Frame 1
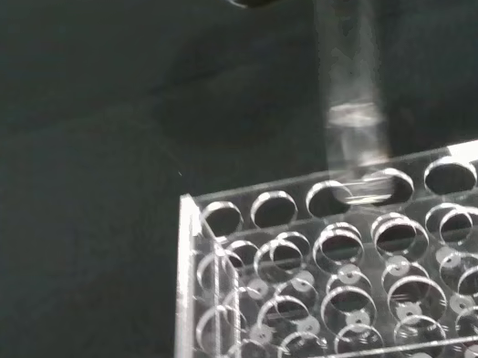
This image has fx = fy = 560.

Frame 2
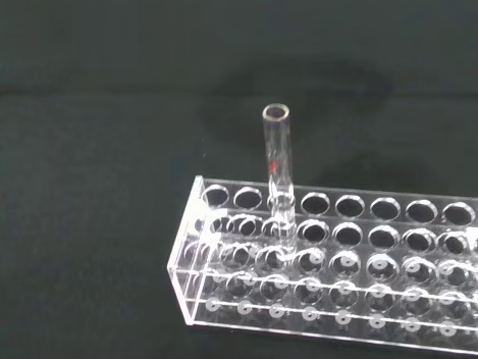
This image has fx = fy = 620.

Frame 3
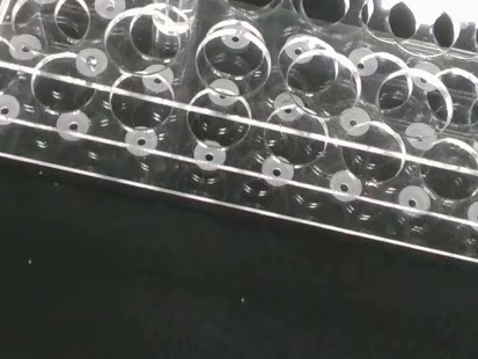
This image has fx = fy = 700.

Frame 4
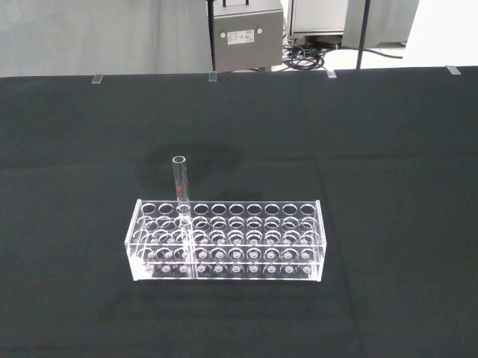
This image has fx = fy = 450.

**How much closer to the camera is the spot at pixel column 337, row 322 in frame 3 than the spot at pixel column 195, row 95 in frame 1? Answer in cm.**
16 cm

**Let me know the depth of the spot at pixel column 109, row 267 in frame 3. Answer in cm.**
23 cm

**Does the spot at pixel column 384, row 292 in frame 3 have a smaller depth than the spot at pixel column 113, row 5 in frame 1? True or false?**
true

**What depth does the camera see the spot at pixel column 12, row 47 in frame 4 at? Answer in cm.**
132 cm

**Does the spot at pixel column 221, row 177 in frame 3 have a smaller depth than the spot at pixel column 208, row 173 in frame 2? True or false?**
true

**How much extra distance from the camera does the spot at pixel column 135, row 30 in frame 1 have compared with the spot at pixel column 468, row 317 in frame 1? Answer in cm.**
25 cm

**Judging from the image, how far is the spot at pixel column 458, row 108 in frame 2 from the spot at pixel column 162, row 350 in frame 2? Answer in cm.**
34 cm

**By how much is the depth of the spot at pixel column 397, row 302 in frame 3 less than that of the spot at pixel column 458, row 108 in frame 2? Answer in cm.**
34 cm

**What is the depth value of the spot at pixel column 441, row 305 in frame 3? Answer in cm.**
24 cm

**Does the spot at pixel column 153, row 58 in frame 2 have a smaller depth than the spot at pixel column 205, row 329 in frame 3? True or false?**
false

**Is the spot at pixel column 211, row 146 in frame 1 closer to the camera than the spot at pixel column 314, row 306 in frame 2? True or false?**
true

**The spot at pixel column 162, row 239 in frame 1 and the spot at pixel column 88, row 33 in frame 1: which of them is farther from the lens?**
the spot at pixel column 88, row 33 in frame 1

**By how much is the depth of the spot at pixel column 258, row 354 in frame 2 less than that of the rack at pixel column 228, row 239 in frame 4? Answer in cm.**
16 cm

